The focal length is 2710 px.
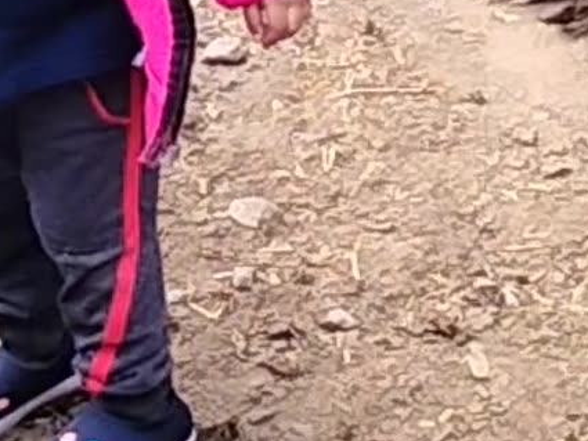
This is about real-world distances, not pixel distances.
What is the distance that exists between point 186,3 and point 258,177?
2.99 ft

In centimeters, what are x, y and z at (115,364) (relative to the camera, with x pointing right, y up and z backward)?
(-18, -15, -279)

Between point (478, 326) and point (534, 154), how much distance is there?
0.36 m

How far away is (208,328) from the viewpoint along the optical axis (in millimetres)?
3145

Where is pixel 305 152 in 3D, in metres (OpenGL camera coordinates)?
(0.01, 0.09, -3.44)

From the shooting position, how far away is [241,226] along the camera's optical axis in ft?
10.8

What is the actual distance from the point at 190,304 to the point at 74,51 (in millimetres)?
689

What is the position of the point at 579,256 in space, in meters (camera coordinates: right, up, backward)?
(0.34, -0.04, -3.26)

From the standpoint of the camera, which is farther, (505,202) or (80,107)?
(505,202)

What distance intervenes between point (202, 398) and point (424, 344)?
268mm

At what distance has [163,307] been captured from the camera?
2821 millimetres

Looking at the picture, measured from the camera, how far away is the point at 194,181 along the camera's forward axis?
11.1 feet

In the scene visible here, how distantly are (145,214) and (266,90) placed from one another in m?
0.87

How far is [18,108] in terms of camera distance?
8.59 feet

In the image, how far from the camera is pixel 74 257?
2.72 metres

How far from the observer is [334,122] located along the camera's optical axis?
137 inches

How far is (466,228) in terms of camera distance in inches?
130

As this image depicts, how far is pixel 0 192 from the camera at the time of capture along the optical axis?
276 cm

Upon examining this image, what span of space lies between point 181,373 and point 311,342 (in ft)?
0.52
